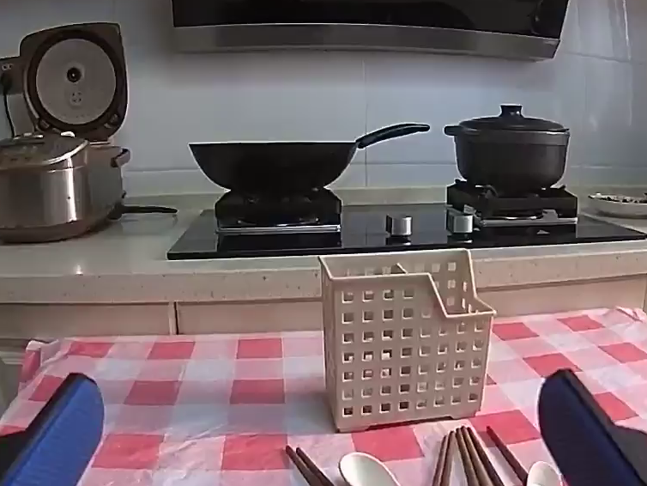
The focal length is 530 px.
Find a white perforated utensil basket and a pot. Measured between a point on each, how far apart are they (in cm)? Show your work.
White perforated utensil basket: at (407, 321), depth ≈ 43.5 cm
Pot: at (516, 154), depth ≈ 89.9 cm
Gap in the image plane ≈ 34.8 cm
Depth gap = 89.9 - 43.5 = 46.4 cm
Distance = sqrt(gap in the image plane^2 + depth gap^2) = sqrt(34.8^2 + 46.4^2) = 58.0 cm
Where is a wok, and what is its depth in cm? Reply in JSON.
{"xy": [239, 166], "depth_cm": 86.3}
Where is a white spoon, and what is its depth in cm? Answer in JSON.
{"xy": [368, 476], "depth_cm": 37.3}
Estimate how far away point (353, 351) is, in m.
0.435
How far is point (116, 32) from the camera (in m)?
1.015
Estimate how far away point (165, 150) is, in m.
1.202
